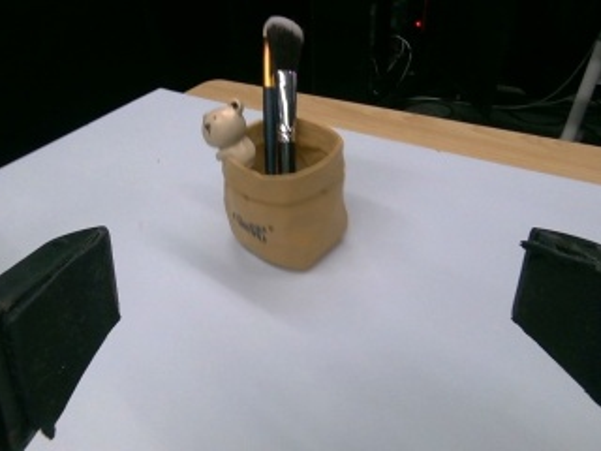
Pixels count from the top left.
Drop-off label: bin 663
Q1. Give me the range from the camera to the brush @ (x=282, y=76).
A1. 0.237m

Q2. Report the depth value at the spot at (x=49, y=89).
A2. 0.994m

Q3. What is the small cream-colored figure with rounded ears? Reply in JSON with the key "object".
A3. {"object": "bear figurine"}

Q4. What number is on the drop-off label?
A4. The drop-off label says bin 663.

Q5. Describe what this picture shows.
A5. A tan sack-shaped holder with a small bear figure on its rim and brushes standing inside sits on a white surface, with dark gripper fingers at the left and right edges.

